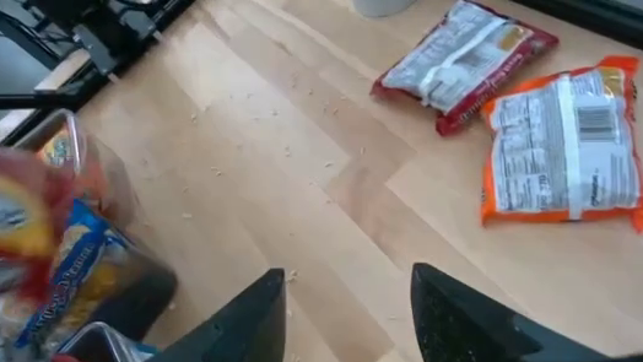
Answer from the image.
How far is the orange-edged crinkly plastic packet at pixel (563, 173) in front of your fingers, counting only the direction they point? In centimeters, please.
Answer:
19.6 cm
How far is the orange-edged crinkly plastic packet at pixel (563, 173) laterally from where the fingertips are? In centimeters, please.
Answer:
18.3 cm right
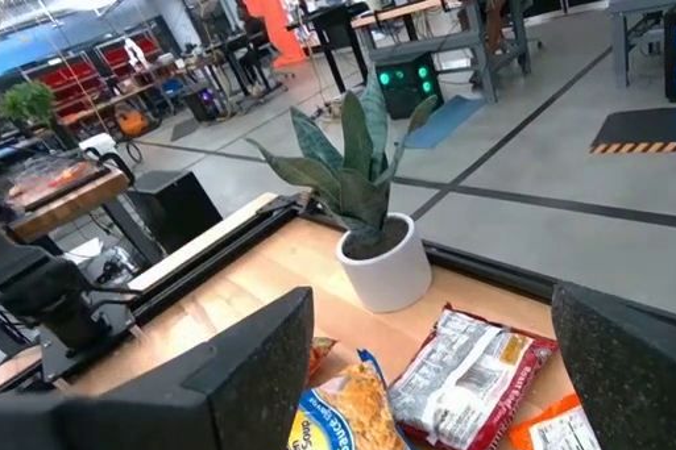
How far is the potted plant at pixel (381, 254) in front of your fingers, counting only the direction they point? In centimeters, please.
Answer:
33.8 cm
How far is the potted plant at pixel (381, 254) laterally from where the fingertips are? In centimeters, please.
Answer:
2.2 cm left
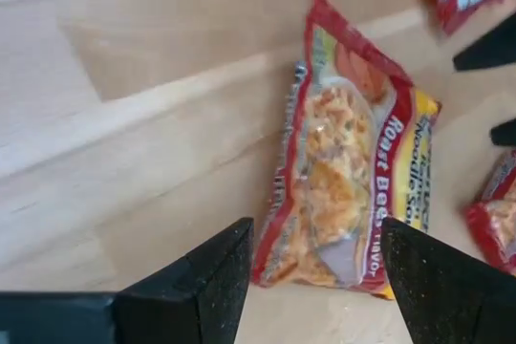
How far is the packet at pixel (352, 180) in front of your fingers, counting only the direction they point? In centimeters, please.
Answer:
4.2 cm
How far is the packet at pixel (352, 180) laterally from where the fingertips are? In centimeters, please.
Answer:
2.1 cm right
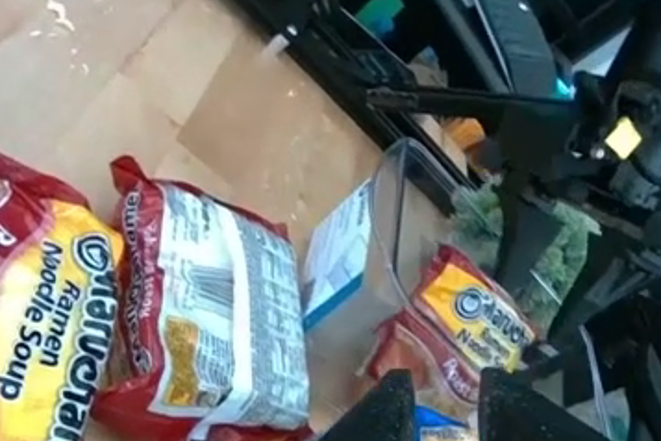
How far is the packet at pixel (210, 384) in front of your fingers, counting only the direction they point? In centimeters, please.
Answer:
12.6 cm
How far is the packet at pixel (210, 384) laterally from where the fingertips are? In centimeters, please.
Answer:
8.5 cm left
